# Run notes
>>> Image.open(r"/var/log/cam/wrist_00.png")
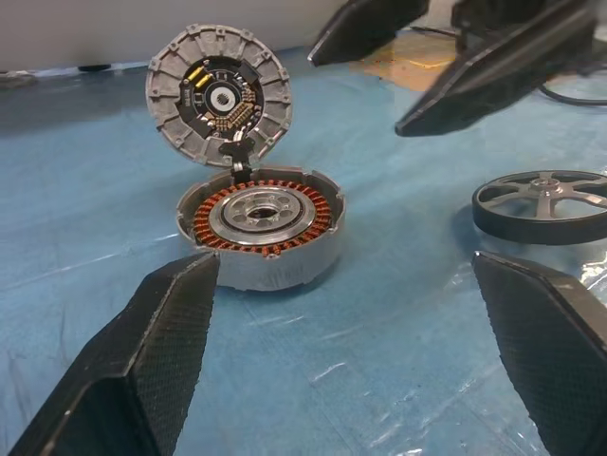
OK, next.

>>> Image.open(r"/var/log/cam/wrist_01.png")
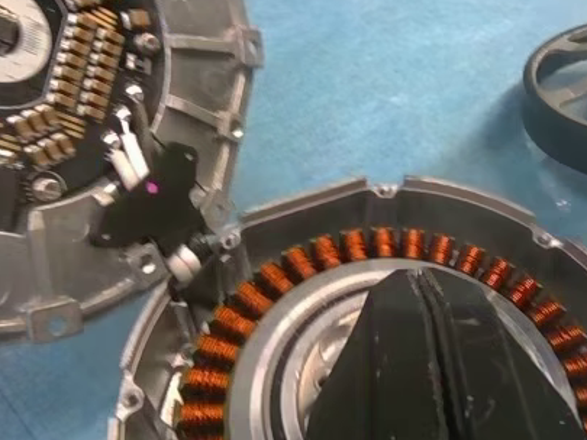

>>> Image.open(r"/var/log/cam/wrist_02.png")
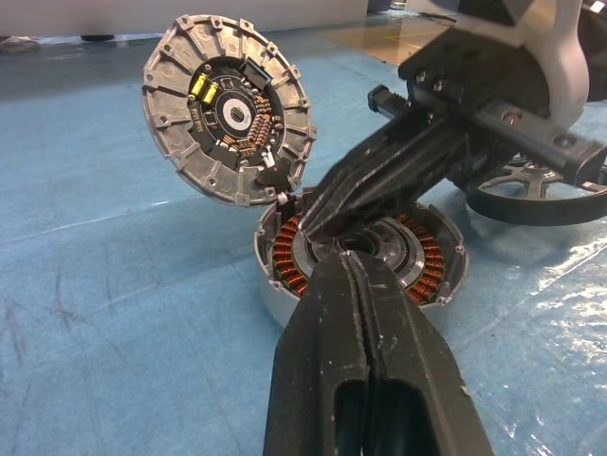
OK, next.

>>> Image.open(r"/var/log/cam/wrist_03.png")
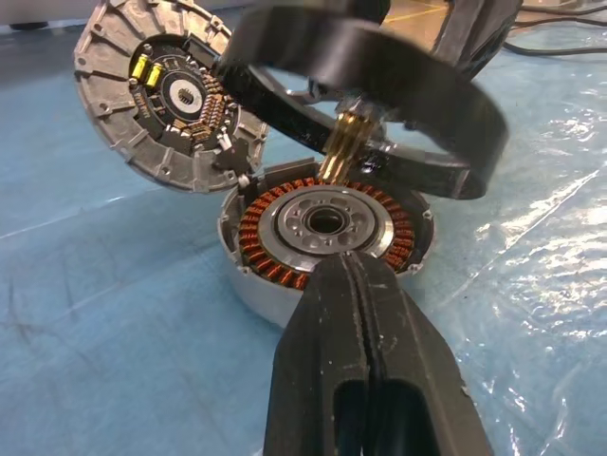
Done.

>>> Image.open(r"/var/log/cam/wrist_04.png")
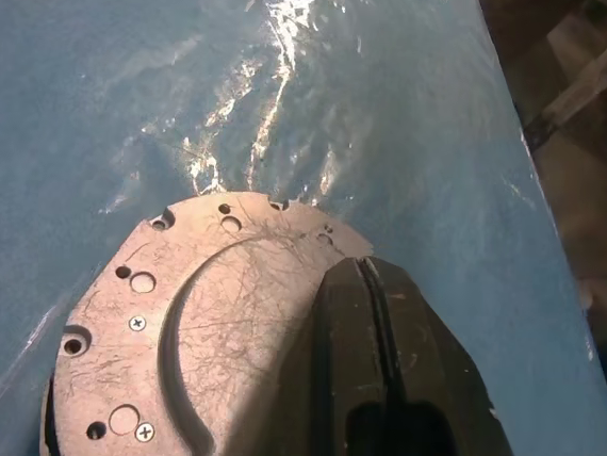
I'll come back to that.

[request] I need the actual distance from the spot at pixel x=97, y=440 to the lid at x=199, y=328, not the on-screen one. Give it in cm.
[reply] 2.7 centimetres
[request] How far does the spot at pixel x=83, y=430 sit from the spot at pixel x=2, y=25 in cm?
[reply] 15.1 centimetres
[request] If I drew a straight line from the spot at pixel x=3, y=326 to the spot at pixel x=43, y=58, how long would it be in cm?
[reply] 10.0 centimetres
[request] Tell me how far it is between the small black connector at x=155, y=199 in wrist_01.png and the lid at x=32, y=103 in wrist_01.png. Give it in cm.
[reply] 2.3 centimetres
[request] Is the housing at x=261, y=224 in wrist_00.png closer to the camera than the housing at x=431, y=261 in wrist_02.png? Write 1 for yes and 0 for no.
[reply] 0
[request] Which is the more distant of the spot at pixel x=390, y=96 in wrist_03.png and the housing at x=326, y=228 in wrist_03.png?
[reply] The housing at x=326, y=228 in wrist_03.png
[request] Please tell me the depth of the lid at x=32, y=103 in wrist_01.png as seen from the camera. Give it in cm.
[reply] 9.2 centimetres
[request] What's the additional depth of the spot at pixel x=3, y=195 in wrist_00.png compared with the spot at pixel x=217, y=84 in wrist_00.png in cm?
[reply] 3.9 centimetres
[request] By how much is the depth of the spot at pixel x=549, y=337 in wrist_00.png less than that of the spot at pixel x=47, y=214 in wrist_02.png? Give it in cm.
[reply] 15.4 centimetres
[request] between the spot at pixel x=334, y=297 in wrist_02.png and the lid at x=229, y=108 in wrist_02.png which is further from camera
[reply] The lid at x=229, y=108 in wrist_02.png
